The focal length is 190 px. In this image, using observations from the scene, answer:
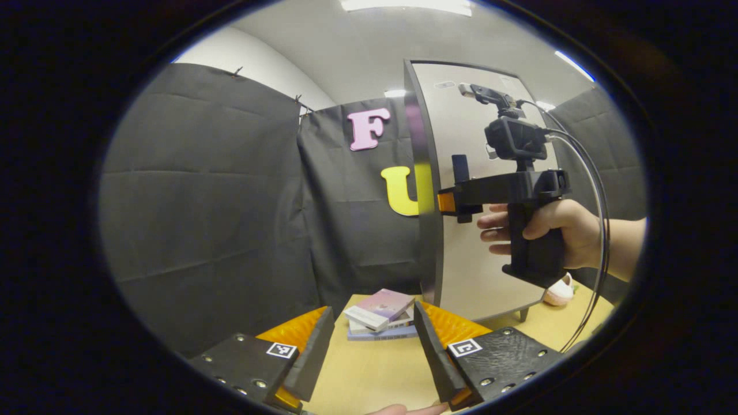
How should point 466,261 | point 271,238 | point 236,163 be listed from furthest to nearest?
1. point 271,238
2. point 236,163
3. point 466,261

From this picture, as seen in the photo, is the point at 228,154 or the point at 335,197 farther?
the point at 335,197

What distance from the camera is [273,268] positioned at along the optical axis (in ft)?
2.606

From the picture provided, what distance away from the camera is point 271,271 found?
780mm

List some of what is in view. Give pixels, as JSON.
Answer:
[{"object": "table", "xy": [369, 374]}]

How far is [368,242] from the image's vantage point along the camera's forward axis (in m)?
1.023

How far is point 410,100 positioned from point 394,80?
2.645 metres

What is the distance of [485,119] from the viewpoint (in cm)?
34.2

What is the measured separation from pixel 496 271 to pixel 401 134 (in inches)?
38.95

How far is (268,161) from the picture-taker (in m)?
0.857

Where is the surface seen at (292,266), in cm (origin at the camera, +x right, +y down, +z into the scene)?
(-42.5, 36.1, 91.3)

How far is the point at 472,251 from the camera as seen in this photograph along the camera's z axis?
1.241ft

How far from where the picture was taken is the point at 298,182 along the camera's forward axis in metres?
1.075

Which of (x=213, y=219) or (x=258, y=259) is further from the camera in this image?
(x=258, y=259)

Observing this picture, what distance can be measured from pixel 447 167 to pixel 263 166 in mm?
867

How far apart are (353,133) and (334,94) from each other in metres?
2.416

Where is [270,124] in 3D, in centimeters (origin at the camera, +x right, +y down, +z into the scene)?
(-58.0, -56.7, 86.3)

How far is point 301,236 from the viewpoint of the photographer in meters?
1.024
